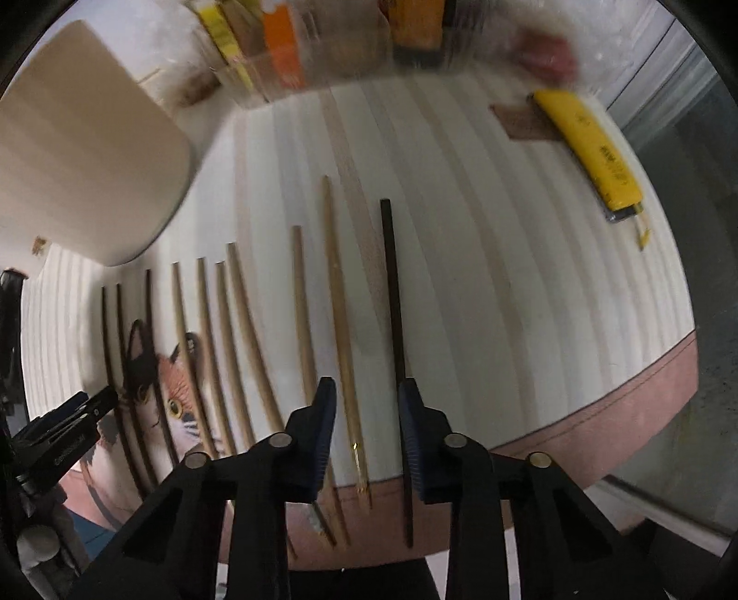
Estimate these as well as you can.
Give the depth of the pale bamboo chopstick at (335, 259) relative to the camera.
Approx. 15.7 cm

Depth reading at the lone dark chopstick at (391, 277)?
Approx. 15.5 cm

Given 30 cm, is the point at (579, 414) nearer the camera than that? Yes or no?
Yes

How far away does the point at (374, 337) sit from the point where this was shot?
Approx. 15.2 cm

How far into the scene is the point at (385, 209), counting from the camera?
Approx. 16.0 cm

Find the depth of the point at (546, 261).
Approx. 15.4 cm

